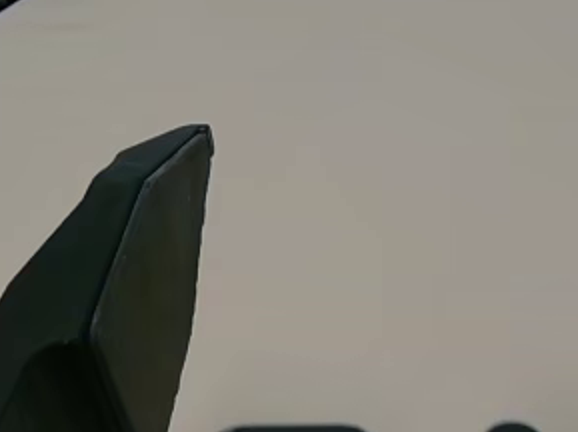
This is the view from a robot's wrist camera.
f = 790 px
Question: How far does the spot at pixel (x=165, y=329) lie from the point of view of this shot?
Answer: Approx. 10.4 centimetres.

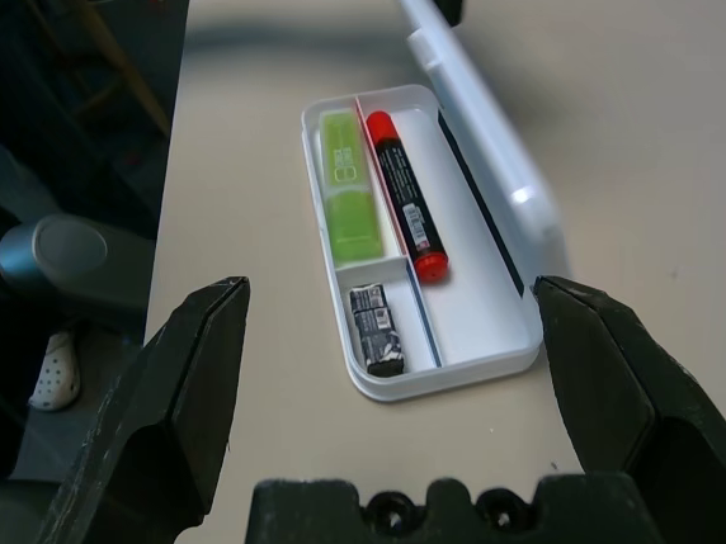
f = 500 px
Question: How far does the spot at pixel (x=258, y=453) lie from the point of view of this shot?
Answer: Approx. 19.9 centimetres.

